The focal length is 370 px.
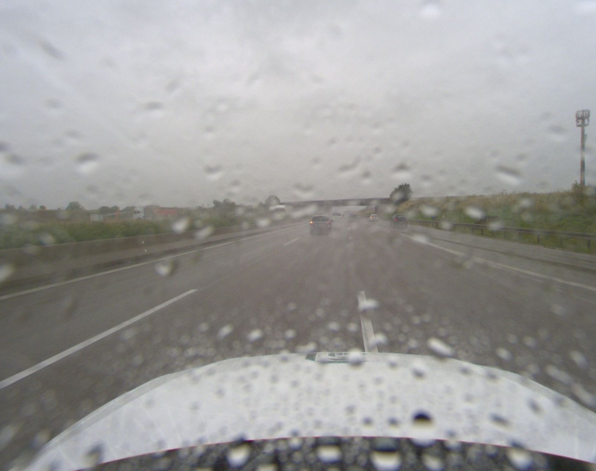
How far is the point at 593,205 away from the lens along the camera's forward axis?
21.9 metres

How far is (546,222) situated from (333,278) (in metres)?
22.9

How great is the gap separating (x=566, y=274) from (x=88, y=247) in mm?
13800

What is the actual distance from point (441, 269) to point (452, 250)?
16.7 ft

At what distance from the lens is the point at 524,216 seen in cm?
2850

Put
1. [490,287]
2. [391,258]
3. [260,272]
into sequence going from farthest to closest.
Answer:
[391,258] → [260,272] → [490,287]

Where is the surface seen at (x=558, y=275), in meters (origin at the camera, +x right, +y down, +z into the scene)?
(6.21, 0.96, 8.29)

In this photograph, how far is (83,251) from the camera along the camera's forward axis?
12.1 metres

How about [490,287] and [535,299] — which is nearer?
[535,299]

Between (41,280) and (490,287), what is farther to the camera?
(41,280)

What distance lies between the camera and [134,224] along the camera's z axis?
1611 cm

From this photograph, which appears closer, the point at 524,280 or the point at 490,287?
the point at 490,287

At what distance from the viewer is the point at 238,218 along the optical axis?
94.7 feet

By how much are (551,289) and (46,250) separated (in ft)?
40.6

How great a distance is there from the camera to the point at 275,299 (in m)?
6.76

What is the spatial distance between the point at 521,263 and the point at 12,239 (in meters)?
13.8

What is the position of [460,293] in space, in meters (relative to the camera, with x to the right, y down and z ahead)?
(2.97, 1.04, 6.50)

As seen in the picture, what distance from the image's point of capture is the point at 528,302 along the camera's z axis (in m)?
5.85

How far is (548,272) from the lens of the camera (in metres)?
8.75

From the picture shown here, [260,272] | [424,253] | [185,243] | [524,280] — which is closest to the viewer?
[524,280]

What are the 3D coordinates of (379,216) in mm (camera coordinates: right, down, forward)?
(16531, -3833, 72206)

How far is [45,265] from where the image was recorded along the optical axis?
10.6m

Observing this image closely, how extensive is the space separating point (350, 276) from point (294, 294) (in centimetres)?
225
